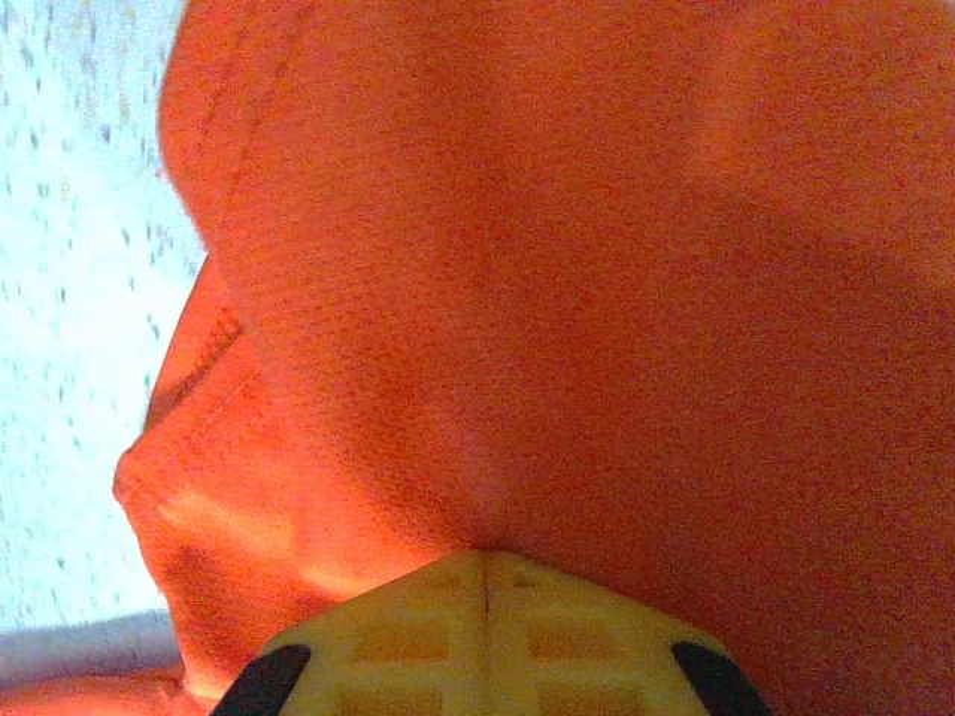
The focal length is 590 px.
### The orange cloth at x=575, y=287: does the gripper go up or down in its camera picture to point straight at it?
up

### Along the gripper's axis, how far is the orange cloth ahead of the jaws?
0.005 m

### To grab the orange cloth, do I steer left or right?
right

